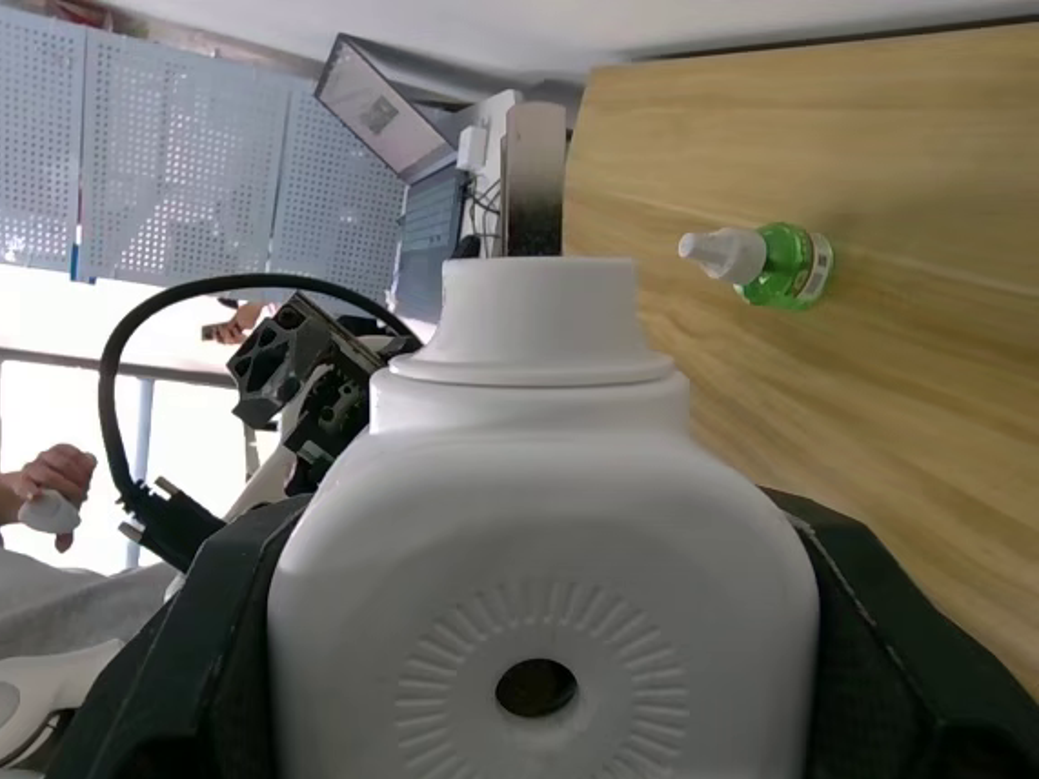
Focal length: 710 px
the white cap located at (734,253) aperture needed (centimetres) = 2.5
object width the bottle located at (777,264) (centimetres) = 3.9
physical length of the white cap located at (734,253) (centimetres) = 4.2
